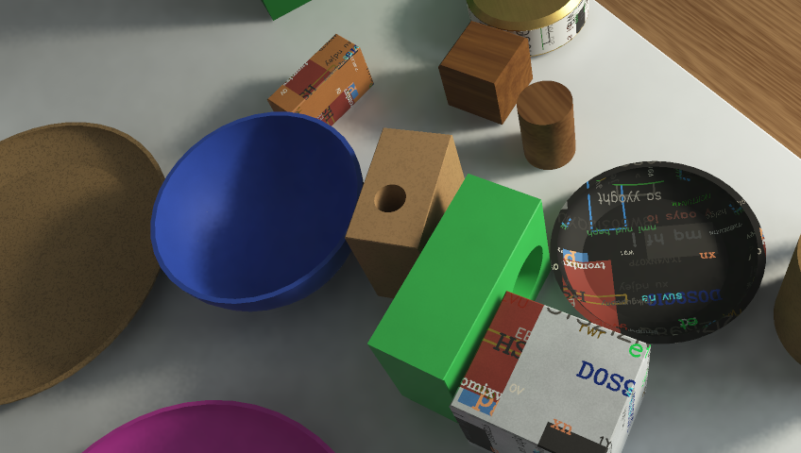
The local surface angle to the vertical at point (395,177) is 90 deg.
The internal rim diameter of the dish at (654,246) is 110 mm.
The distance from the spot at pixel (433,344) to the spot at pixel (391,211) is 106 mm.
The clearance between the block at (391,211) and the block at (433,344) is 5 mm.
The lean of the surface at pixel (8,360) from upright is 90 deg.
